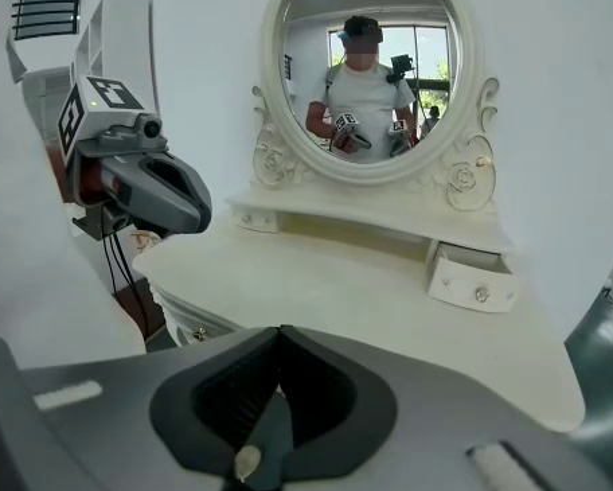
[INFO] distance camera to pixel (110, 217): 152 mm
[INFO] pixel (277, 285) observed depth: 390 mm
[INFO] d(pixel (110, 217), pixel (172, 254)): 361 mm
[INFO] camera-to-pixel (164, 250) distance: 490 mm
[INFO] d(pixel (309, 238), pixel (355, 94)): 399 mm
[INFO] distance from camera to pixel (315, 229): 593 mm
